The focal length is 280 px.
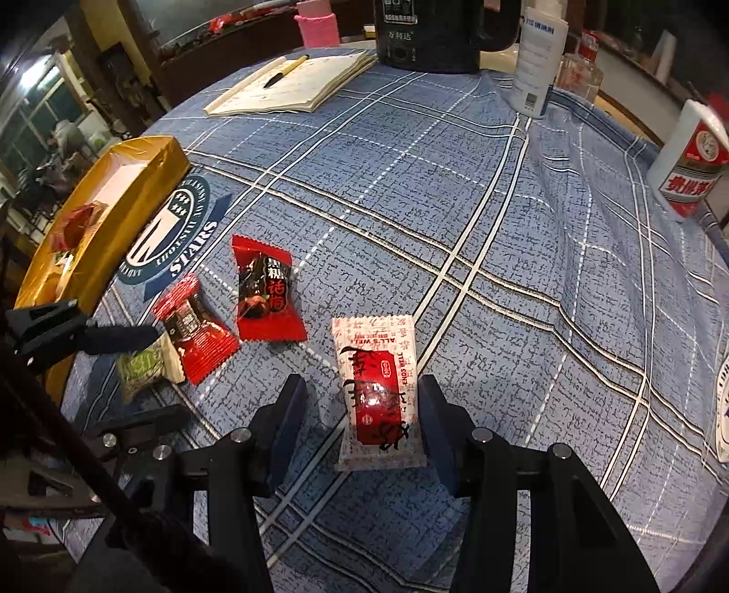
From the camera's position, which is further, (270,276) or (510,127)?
(510,127)

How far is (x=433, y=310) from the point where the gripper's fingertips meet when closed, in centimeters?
5.1

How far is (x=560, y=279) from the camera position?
0.14 meters

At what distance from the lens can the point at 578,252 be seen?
14.3 centimetres

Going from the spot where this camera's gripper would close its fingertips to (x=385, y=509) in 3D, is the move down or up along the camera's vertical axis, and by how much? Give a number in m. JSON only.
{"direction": "down", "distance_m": 0.055}

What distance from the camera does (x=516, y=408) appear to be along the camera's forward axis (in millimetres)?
115

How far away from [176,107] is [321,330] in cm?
54.0

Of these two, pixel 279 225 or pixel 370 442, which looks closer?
pixel 370 442

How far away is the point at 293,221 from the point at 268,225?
0.056 ft

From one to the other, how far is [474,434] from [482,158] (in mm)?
196

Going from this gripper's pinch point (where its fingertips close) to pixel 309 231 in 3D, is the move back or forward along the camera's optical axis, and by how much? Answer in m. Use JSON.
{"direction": "forward", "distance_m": 0.037}

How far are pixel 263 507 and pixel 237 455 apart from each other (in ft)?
0.23

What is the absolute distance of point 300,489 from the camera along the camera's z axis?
111 millimetres

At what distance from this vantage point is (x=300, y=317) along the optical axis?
14.4 centimetres

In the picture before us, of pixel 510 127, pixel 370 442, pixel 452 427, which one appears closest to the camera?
pixel 452 427

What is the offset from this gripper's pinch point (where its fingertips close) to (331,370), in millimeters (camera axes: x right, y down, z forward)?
(-15, -7, 3)

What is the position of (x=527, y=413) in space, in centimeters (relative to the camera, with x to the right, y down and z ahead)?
(8.1, 5.1, 11.3)

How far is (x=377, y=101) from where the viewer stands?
0.23 meters

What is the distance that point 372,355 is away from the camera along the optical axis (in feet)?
0.42

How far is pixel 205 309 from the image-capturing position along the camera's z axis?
143mm

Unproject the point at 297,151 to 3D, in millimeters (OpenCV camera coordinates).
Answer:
(-53, -129, 202)

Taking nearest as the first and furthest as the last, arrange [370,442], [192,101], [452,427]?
[452,427]
[370,442]
[192,101]

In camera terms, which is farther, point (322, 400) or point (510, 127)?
point (510, 127)

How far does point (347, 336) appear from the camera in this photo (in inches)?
5.19

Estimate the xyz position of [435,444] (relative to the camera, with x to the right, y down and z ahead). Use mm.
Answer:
(25, 46, 85)

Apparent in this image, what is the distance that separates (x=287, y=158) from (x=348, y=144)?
0.05 meters

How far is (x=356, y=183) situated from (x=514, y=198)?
0.11 m
